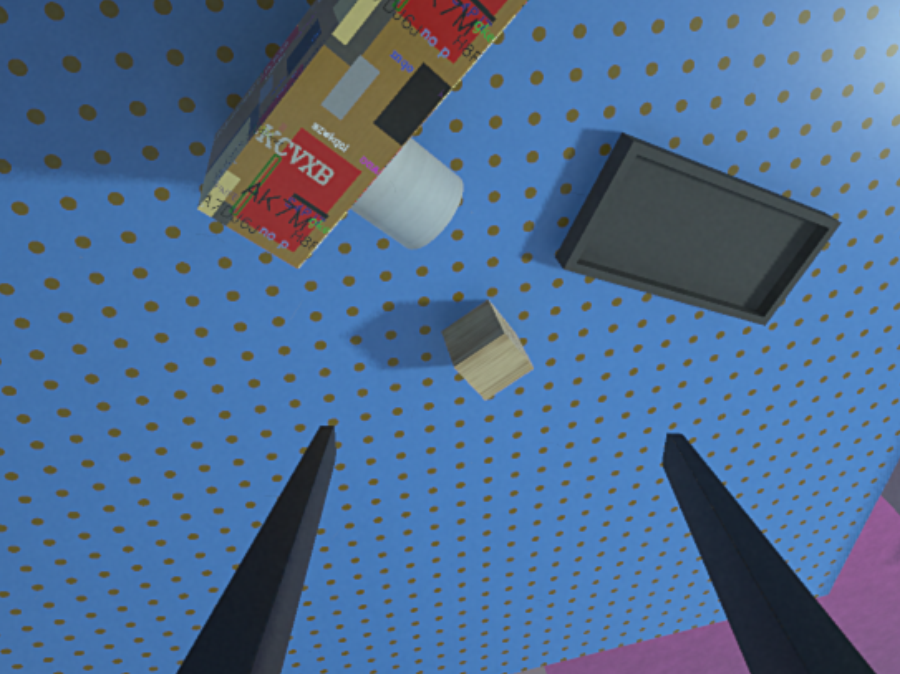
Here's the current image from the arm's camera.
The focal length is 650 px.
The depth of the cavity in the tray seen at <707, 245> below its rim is 0.3 inches.
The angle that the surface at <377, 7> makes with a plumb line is 90°.
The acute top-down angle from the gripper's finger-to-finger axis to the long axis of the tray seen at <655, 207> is 22°.
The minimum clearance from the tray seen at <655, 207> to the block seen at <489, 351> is 1.6 inches.
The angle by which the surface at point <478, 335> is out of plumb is 0°.
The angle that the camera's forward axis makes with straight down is 39°.
